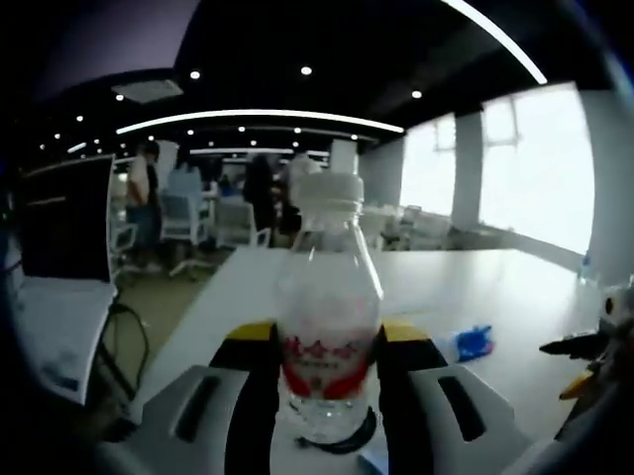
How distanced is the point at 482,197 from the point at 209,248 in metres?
3.785

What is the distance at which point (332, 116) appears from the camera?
3638mm

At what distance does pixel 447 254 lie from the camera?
118.2 centimetres

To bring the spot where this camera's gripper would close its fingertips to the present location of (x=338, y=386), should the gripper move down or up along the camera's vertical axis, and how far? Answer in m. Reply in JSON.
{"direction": "down", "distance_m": 0.025}

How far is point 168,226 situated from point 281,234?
57.71 inches

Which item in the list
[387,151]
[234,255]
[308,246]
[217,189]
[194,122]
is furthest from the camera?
[387,151]

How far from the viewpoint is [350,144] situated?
18.197 feet

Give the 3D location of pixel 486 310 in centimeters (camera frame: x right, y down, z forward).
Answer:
(53.8, 26.0, 51.2)

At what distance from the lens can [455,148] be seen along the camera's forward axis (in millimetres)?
2709

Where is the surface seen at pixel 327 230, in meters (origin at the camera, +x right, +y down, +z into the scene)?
(0.001, -0.001, 0.090)

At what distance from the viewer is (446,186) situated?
304.4 cm

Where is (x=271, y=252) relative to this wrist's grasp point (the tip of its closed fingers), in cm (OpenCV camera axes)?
(-26.0, 5.0, 88.3)

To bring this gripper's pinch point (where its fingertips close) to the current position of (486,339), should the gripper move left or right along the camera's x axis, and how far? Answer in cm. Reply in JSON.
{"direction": "right", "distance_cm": 39.6}

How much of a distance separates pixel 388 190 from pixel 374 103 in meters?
2.232

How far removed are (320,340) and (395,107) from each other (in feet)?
14.052

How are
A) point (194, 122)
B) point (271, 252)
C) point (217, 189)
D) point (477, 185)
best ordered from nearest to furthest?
1. point (271, 252)
2. point (477, 185)
3. point (217, 189)
4. point (194, 122)

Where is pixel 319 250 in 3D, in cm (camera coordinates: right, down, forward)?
(-0.3, 0.8, 8.8)

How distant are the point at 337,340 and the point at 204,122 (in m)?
5.367

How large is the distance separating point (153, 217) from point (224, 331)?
256.9 centimetres

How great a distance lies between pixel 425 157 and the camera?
11.655ft

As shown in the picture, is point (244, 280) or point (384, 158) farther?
point (384, 158)

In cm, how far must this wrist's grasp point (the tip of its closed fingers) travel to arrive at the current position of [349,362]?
4.5

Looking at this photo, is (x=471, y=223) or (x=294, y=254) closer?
(x=294, y=254)

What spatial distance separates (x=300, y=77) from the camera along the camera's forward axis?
8.335 feet

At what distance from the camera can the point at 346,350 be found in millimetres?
81

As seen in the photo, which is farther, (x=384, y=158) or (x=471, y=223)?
(x=384, y=158)

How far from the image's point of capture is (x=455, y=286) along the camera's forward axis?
0.711 m
